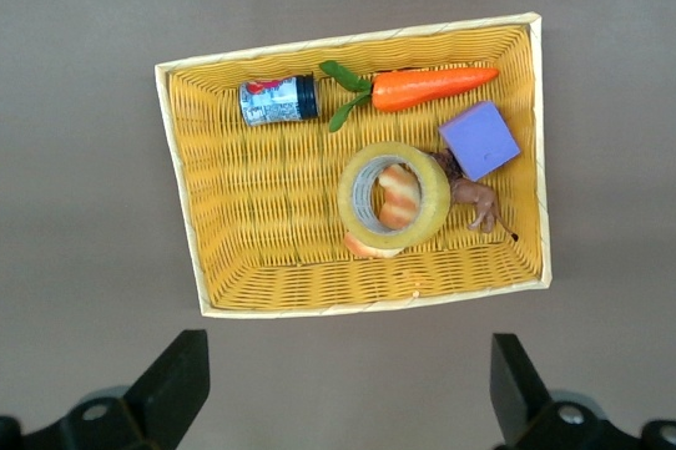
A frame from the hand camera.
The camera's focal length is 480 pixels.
1. Horizontally, relative to the yellow basket @ (183,180), is the striped croissant @ (400,197) left or right in the picture?
Options: right | left
right
2. Does the yellow basket @ (183,180) come in wider than 600 mm?
Options: Yes | No
No
